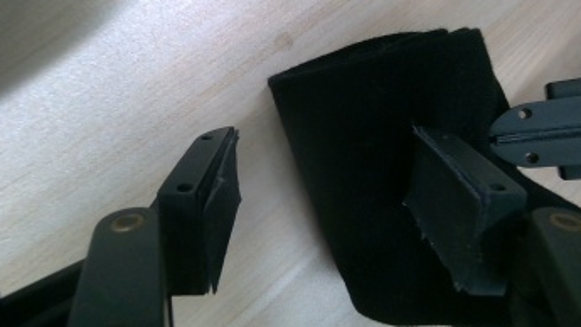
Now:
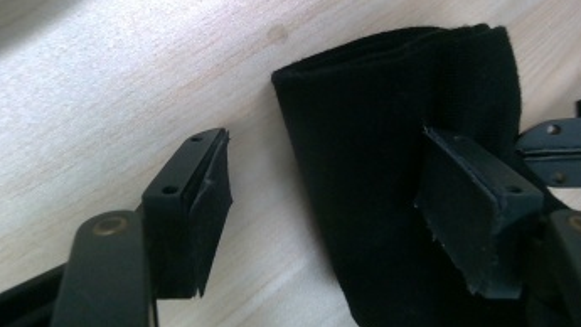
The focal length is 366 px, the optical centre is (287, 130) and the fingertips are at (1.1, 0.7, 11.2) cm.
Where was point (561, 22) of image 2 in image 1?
[545, 16]
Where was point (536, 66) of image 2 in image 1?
[524, 58]
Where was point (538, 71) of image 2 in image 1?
[526, 63]
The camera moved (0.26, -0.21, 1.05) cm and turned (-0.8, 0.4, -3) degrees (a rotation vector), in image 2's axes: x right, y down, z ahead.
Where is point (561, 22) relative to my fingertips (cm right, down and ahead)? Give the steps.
Match in image 1: (545, 16)
Lens distortion: small
Corrected for the turn = (545, 16) rotated by (0.8, -0.4, 3) degrees = (548, 25)
Disparity in x = 548 - 561 = -13 px
Pixels from centre = 548 - 287 = 261 px
Depth = (focal length · move right - pixels from centre · move ahead) / disparity = (366 · 0.26 - 261 · 1.05) / (-13) = (95.16 - 274.05) / (-13) = -178.89 / (-13) = 13.8 cm
Right of the camera ≈ 10.5 cm
Down from the camera ≈ -4.1 cm
From the fingertips = (right, down, depth) - fingertips = (10.5, -4.1, 13.8) - (1.1, 0.7, 11.2) = (9.4, -4.8, 2.6) cm
If I closed now, would that point be between the fingertips? no
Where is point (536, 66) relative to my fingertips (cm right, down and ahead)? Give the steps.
Match in image 1: (524, 58)
Lens distortion: small
Corrected for the turn = (524, 58) rotated by (0.8, -0.4, 3) degrees = (525, 65)
Disparity in x = 525 - 536 = -11 px
Pixels from centre = 525 - 287 = 238 px
Depth = (focal length · move right - pixels from centre · move ahead) / disparity = (366 · 0.26 - 238 · 1.05) / (-11) = (95.16 - 249.9) / (-11) = -154.74 / (-11) = 14.1 cm
Right of the camera = (x - centre x) · depth / focal length = (536 - 287) · 14.1 / 366 = 9.6 cm
Down from the camera = (y - centre y) · depth / focal length = (66 - 130) · 14.1 / 366 = -2.5 cm
From the fingertips = (right, down, depth) - fingertips = (9.6, -2.5, 14.1) - (1.1, 0.7, 11.2) = (8.5, -3.2, 2.9) cm
If I closed now, would that point be between the fingertips? no
